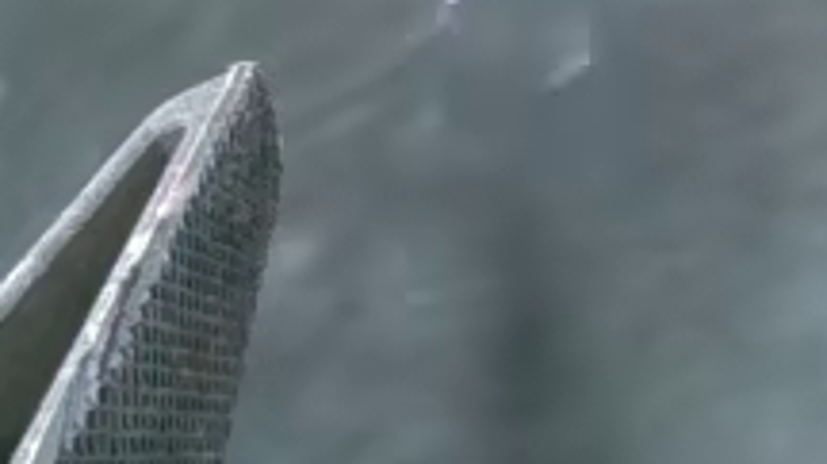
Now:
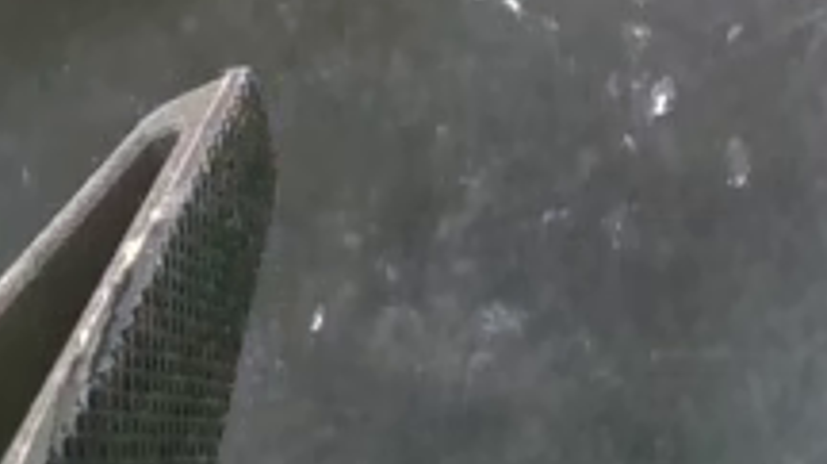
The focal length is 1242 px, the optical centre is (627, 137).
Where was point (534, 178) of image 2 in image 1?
[319, 79]
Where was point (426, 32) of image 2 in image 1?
out of view
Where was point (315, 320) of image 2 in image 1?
hidden
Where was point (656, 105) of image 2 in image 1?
out of view
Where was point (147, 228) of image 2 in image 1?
on the gripper
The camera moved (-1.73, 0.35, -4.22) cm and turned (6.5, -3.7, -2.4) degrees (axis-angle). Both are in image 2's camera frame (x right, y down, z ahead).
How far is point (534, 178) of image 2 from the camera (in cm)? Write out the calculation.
In image 1: (319, 79)
Lens distortion: small
Without the rotation = (319, 79) rotated by (-6.5, 3.7, 2.4) degrees = (403, 209)
Disparity in x = 403 - 534 = -131 px
Pixels from centre = 403 - 627 = -224 px
Depth = (focal length × move right - pixels from centre × move ahead) / disparity = (1242 × (-1.73) - (-224) × (-4.22)) / (-131) = (-2148.66 - 945.28) / (-131) = -3093.94 / (-131) = 23.6 cm
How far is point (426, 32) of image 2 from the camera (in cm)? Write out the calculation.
In image 1: out of view, so can't triangulate
Depth ≈ 24.5 cm
